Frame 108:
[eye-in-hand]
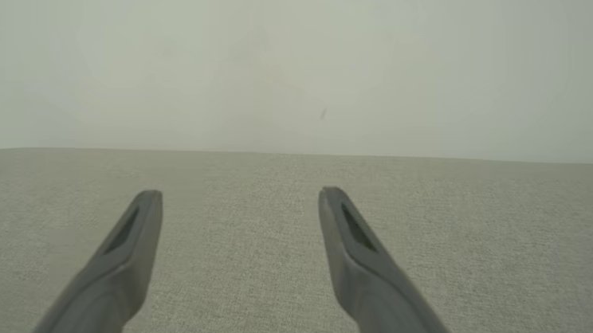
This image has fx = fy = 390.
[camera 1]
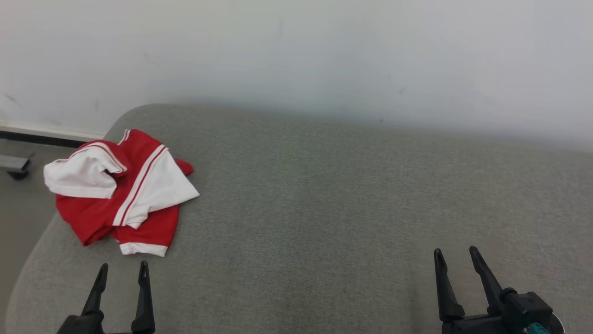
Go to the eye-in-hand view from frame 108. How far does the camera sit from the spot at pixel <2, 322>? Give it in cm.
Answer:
About 23.1 centimeters
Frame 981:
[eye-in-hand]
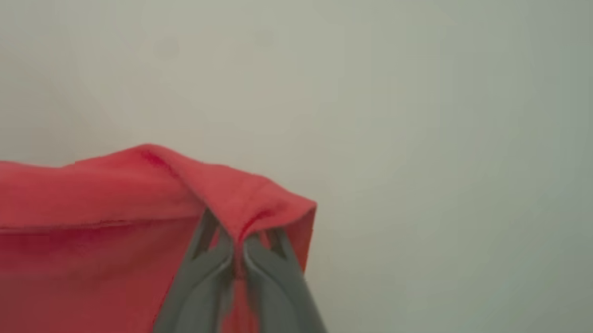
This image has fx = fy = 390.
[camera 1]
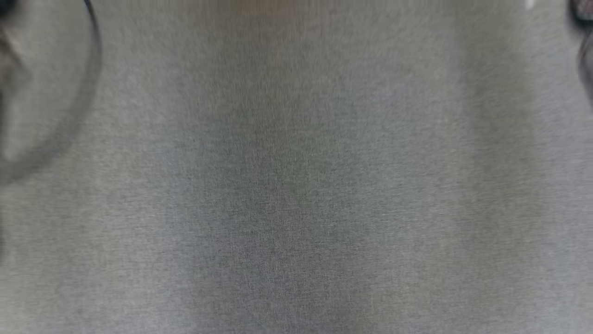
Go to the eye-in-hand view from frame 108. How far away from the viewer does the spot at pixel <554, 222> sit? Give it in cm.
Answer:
About 31.3 centimeters
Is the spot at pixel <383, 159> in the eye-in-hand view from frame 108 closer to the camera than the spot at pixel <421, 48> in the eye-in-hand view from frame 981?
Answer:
No
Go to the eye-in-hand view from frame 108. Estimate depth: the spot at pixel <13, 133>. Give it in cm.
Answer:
About 73.8 centimeters
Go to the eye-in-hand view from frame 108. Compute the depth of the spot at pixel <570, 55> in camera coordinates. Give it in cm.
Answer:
About 51.2 centimeters
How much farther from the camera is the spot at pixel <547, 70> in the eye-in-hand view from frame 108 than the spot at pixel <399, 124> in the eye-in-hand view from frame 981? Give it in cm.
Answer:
22.9 centimeters
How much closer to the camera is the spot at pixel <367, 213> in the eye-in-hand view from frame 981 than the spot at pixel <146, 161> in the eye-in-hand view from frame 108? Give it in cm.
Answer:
13.8 centimeters
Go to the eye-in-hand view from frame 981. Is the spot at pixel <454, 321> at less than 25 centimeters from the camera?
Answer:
No
